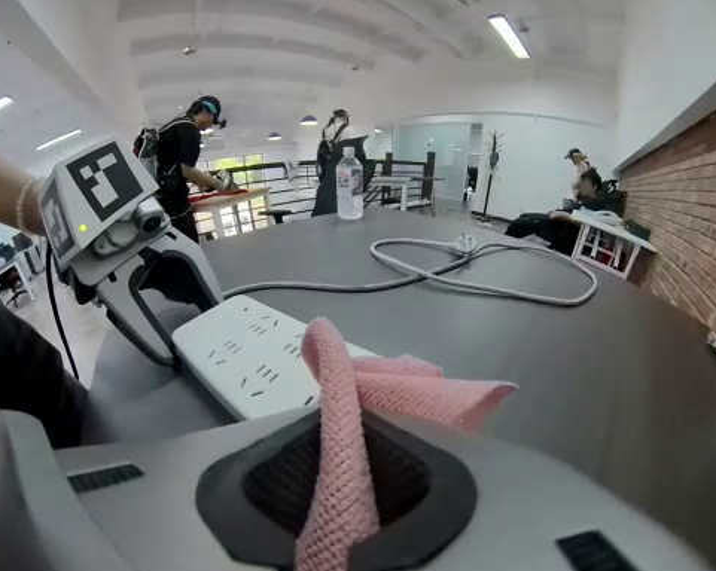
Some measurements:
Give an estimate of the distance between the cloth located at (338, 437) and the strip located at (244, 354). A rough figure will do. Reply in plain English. Roughly 10 cm.
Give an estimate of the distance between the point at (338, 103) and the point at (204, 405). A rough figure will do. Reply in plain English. Roughly 707 cm.
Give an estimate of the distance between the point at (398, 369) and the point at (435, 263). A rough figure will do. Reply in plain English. Roughly 27 cm.
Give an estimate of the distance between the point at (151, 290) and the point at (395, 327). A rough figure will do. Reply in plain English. Roughly 38 cm.
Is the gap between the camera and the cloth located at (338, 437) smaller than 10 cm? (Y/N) Y
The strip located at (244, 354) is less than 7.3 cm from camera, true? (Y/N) N
